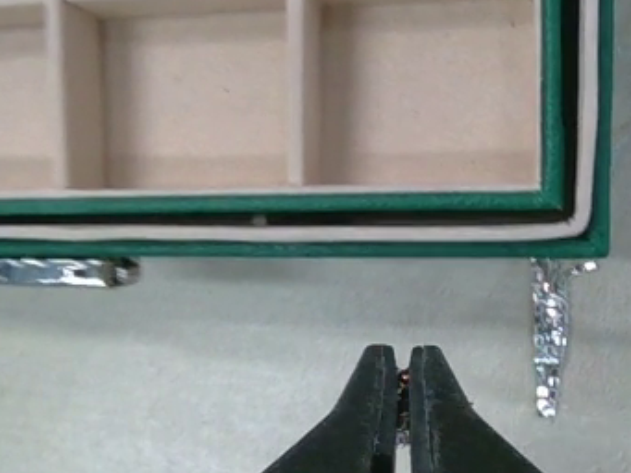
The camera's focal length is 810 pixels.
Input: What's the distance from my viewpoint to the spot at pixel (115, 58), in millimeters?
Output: 181
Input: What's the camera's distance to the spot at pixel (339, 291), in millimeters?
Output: 212
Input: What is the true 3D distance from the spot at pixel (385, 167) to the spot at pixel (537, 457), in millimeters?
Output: 89
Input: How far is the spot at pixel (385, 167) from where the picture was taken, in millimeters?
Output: 165
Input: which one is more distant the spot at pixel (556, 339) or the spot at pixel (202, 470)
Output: spot at pixel (202, 470)
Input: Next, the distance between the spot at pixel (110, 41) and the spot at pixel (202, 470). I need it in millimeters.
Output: 116
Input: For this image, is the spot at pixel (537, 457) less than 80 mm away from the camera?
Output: no
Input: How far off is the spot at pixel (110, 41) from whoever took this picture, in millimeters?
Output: 181
